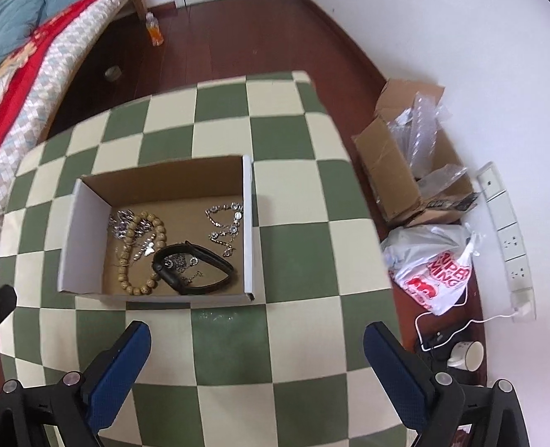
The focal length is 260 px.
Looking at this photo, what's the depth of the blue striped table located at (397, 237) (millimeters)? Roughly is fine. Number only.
No blue striped table in this image.
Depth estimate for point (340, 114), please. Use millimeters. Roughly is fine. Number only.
935
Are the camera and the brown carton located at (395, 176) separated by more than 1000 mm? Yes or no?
No.
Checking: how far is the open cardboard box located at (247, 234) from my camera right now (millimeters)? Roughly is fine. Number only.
191
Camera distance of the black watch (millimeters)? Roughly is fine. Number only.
249
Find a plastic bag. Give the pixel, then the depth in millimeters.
(433, 267), 548 mm
